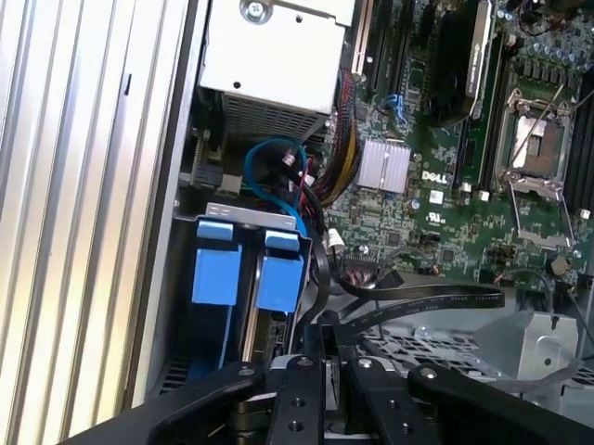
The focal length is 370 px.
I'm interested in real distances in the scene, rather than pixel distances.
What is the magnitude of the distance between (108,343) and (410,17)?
1.286 ft

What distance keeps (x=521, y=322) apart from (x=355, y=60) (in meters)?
0.25

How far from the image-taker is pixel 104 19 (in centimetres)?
30.5

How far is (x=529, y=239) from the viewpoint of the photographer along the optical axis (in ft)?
1.07

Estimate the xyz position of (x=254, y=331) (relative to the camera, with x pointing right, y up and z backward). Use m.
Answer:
(-0.022, -0.054, -0.188)

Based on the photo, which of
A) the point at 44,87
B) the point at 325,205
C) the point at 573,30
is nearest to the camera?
the point at 325,205

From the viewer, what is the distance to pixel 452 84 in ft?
0.92

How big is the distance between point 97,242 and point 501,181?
374 millimetres

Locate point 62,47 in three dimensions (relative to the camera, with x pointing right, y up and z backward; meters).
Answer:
(-0.194, 0.148, -0.299)

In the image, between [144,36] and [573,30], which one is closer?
[144,36]

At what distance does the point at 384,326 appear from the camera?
0.35 meters

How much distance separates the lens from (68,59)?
0.986 feet

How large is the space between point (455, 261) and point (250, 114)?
0.25 metres

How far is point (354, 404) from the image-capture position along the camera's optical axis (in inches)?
4.31

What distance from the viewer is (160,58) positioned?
0.32 m

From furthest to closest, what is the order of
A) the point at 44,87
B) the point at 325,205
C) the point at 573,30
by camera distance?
the point at 573,30 → the point at 44,87 → the point at 325,205

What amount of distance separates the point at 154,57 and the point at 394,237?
266mm

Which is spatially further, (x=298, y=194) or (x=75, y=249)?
(x=75, y=249)

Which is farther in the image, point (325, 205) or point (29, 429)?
point (29, 429)

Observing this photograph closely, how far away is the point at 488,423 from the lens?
94mm

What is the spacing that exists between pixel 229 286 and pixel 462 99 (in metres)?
0.22

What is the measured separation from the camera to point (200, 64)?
0.533 ft

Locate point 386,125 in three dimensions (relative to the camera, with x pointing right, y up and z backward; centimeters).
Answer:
(8.0, 9.1, -33.0)
